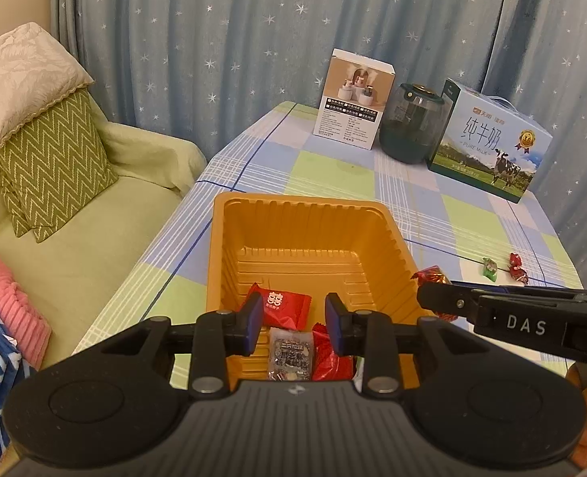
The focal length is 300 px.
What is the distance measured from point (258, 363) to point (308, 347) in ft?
0.17

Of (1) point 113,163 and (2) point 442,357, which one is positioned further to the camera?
(1) point 113,163

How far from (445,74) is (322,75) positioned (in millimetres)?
336

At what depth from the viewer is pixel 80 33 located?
0.72m

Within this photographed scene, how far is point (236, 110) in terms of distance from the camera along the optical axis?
88.6 centimetres

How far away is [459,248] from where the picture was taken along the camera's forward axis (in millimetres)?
441

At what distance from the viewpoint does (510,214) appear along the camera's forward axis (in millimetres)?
558

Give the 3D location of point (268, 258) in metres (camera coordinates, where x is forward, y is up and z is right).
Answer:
(0.364, -0.024, -0.030)

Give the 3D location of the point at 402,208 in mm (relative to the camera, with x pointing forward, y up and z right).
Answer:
(489, 50, 187)

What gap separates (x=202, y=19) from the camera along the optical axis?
2.200 feet

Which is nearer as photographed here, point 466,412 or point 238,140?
point 466,412

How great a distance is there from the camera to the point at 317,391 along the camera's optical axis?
6.0 centimetres

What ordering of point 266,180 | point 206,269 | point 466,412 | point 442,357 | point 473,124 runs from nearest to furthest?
point 466,412
point 442,357
point 206,269
point 266,180
point 473,124

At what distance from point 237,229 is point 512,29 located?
89.1cm

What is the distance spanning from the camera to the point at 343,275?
1.202 feet

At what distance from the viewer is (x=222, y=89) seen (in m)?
0.84

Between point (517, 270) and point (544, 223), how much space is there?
1.045 ft

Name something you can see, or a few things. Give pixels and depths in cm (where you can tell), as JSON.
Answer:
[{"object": "white product box", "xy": [354, 98], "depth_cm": 55.9}, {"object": "dark glass jar", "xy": [414, 123]}, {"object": "milk carton box", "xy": [490, 141], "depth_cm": 53.2}, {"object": "flat red snack packet", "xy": [282, 304], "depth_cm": 29.1}, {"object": "zigzag cushion", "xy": [47, 165], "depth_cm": 63.5}, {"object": "orange plastic tray", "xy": [304, 229], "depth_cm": 36.8}]
